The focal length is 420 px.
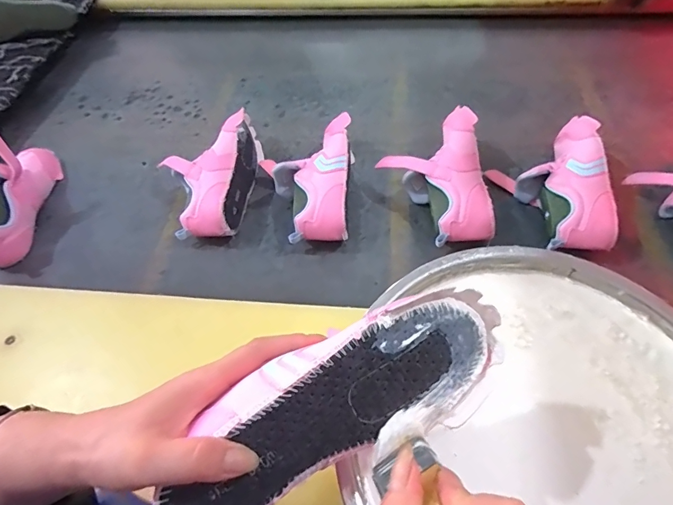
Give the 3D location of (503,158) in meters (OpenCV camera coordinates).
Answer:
(0.277, -0.156, 0.700)

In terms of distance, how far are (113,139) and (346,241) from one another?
515mm

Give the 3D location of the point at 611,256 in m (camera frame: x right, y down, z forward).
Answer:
(0.387, 0.006, 0.593)

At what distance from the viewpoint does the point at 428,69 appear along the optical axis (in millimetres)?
849

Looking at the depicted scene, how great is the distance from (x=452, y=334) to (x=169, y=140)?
69.6cm

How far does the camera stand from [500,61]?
84.8cm

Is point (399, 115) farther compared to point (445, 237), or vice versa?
point (399, 115)

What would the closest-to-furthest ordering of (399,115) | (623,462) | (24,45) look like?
(623,462) → (399,115) → (24,45)

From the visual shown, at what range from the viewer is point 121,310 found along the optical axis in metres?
0.540

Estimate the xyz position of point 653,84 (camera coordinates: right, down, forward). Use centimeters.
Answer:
(61.2, -32.5, 81.5)

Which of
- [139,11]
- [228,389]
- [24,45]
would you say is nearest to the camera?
[228,389]

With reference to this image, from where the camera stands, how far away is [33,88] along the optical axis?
2.884 feet

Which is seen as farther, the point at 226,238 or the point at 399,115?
the point at 399,115

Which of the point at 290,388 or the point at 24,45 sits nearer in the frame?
the point at 290,388

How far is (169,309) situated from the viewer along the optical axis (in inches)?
21.17

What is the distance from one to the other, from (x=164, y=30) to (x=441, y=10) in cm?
65.6

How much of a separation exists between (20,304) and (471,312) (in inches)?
22.31

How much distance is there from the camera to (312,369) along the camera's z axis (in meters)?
0.243

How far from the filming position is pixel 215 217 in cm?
60.4

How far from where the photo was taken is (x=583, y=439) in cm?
34.9

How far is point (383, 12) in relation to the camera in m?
0.992

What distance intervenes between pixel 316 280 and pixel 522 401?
0.314 metres

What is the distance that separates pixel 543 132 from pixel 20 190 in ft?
2.836
